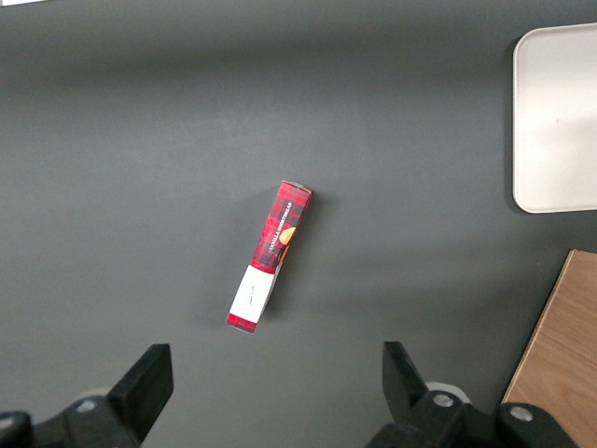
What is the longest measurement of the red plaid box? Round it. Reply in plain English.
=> Probably 21 cm.
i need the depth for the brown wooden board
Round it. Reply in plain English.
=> 51 cm from the camera.
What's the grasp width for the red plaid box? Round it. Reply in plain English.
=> 4 cm
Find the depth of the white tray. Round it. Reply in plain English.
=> The white tray sits about 52 cm away.
